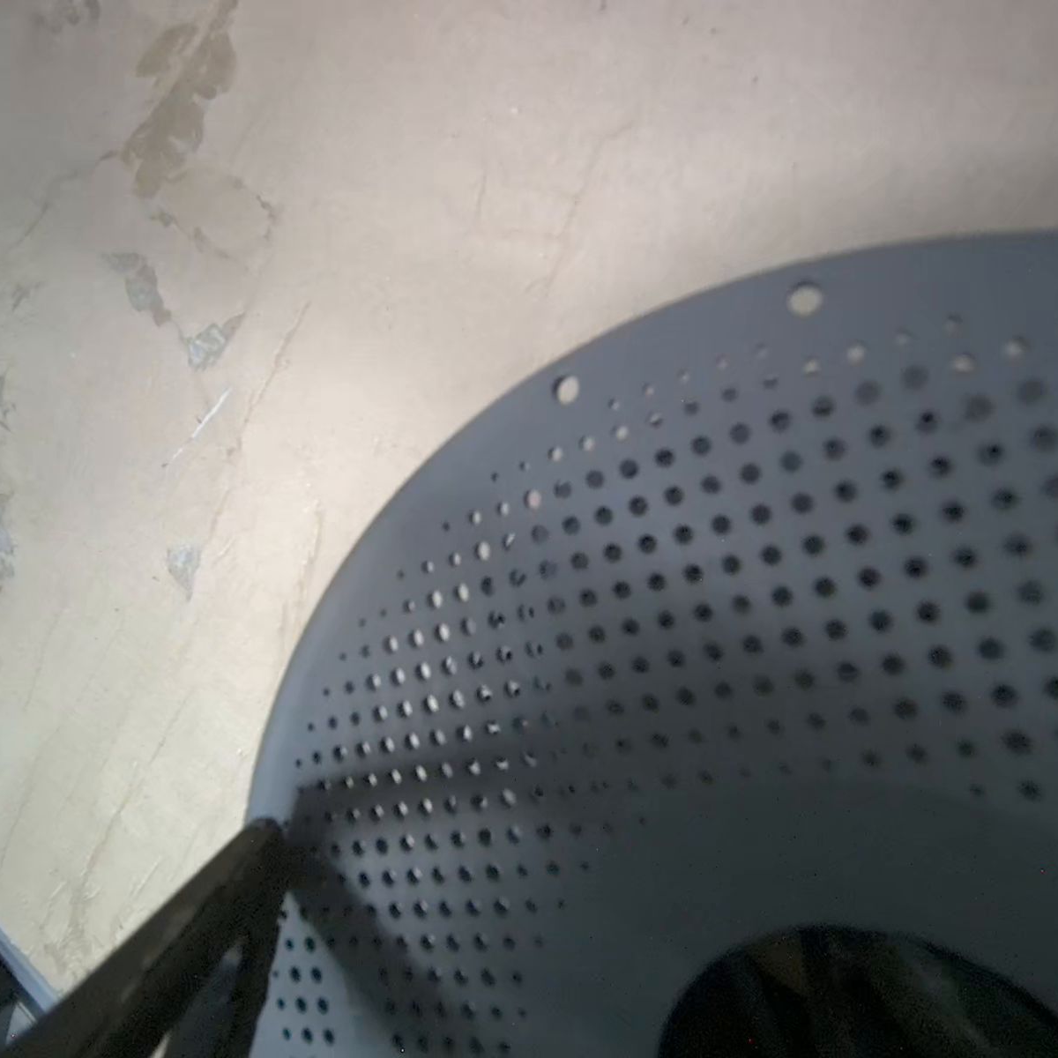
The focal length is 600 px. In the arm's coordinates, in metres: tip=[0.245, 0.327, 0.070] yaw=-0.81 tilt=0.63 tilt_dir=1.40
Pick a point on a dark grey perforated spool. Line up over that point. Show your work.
Dark grey perforated spool: pixel (896, 622)
Where the gripper would land: (531, 862)
Error right in the image ≈ 0.048 m
Error up in the image ≈ 0.040 m
Image right, in the arm's axes = (cos(yaw), sin(yaw)) = (cos(-0.81), sin(-0.81)) = (0.689, -0.724)
Image up, in the arm's axes = (-sin(yaw), cos(yaw)) = (0.724, 0.689)
Move = error right × image right + error up × image up = 0.048 × (0.689, -0.724) + 0.040 × (0.724, 0.689) = (0.062, -0.007) m
New position = tip + move = (0.245, 0.327) + (0.062, -0.007) = (0.307, 0.320) m
Length of the move = √(0.062² + (-0.007)²) = 0.062 m
Lined up already (within 0.02 m)? 0.062 ≥ 0.02, so no
